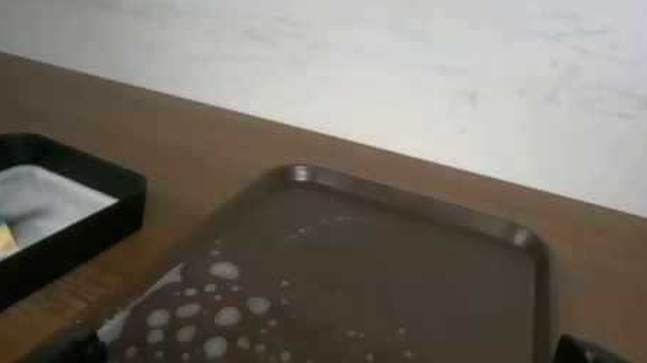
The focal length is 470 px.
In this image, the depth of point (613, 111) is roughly 52.3 centimeters.
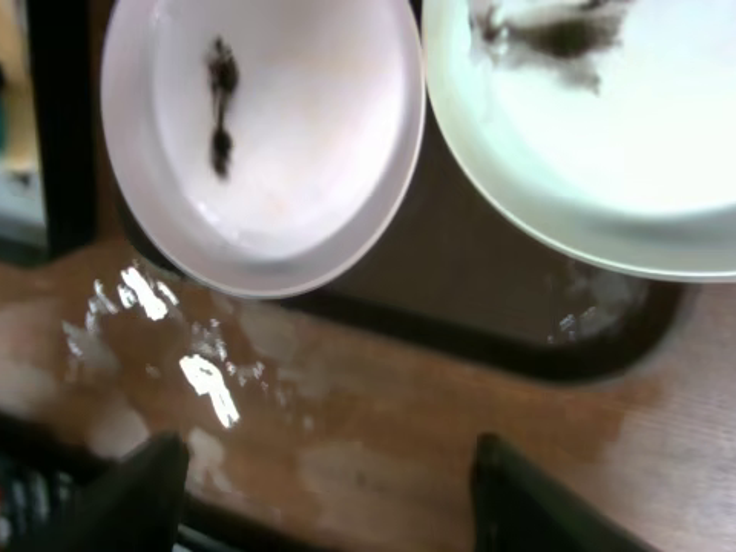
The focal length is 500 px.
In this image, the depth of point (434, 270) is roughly 24.3 centimeters.
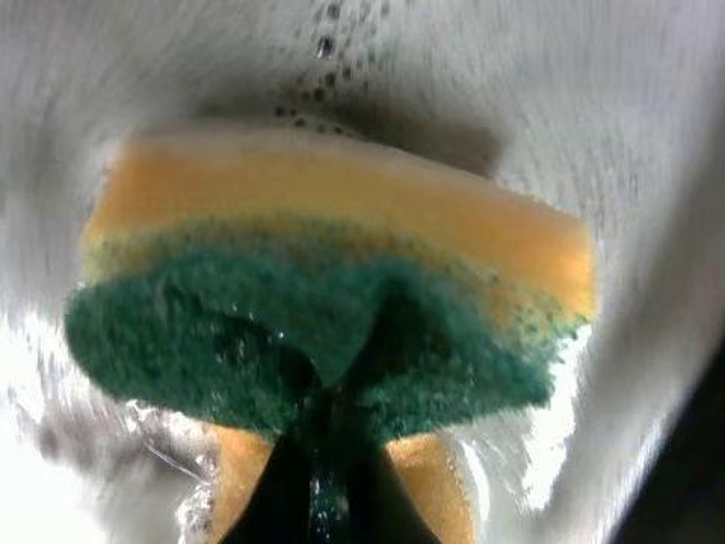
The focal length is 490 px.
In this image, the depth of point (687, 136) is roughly 8.7 centimeters.
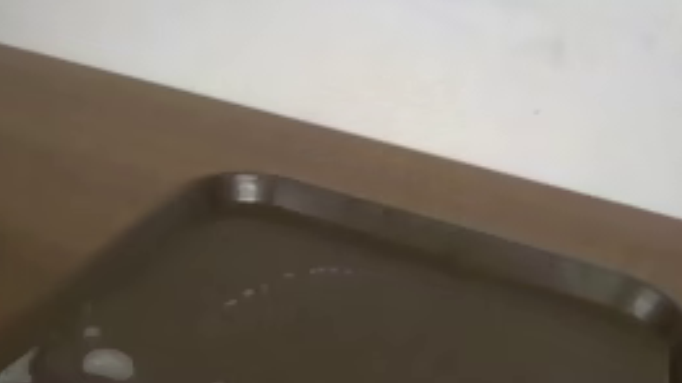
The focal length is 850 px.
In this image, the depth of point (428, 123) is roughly 63.8 centimeters.
